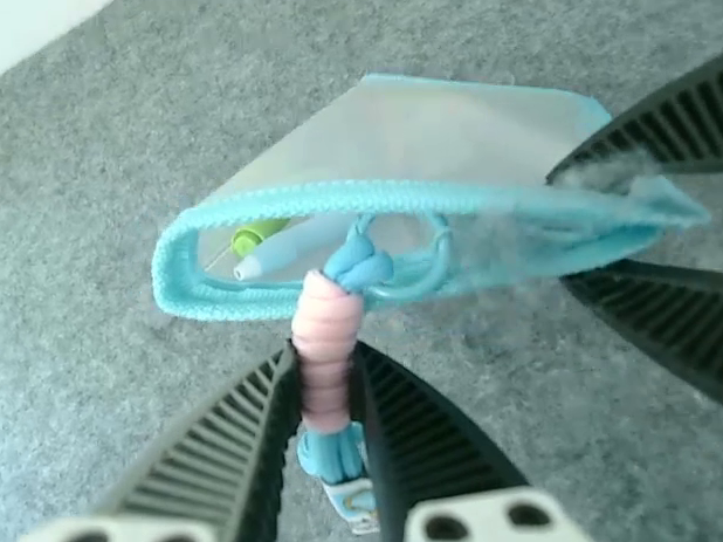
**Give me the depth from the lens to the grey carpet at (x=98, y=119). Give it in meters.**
Depth: 0.356m.

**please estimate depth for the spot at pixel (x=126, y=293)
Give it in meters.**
That's 0.327m.

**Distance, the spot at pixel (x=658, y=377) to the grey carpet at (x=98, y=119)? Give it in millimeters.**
Approximately 361mm.

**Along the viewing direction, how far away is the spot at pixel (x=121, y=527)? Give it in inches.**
The depth is 2.8in.

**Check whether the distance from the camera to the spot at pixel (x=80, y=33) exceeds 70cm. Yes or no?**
No.

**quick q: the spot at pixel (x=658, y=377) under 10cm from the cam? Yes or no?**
No.

